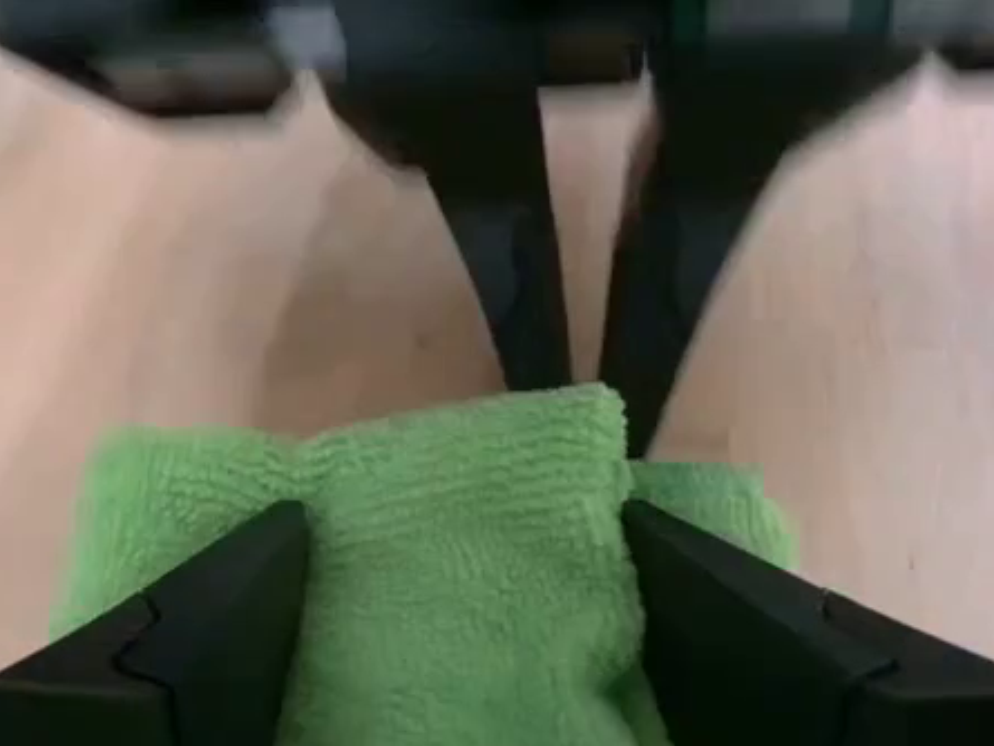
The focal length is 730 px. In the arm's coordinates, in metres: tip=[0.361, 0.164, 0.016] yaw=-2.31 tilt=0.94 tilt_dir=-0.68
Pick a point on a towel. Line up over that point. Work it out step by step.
Towel: pixel (452, 559)
Where the gripper would land: (475, 527)
Error right in the picture ~ -0.004 m
Error up in the picture ~ -0.008 m
Picture right, in the arm's axes = (cos(yaw), sin(yaw)) = (cos(-2.31), sin(-2.31)) = (-0.674, -0.739)
Picture up, in the arm's axes = (-sin(yaw), cos(yaw)) = (0.739, -0.674)
Move = error right * picture right + error up * picture up = -0.004 * (-0.674, -0.739) + (-0.008) * (0.739, -0.674) = (-0.003, 0.008) m
New position = tip + move = (0.361, 0.164) + (-0.003, 0.008) = (0.358, 0.172) m
Length of the move = sqrt((-0.003)**2 + 0.008**2) = 0.009 m
Lined up already (within 0.02 m)? 0.009 < 0.02, so yes
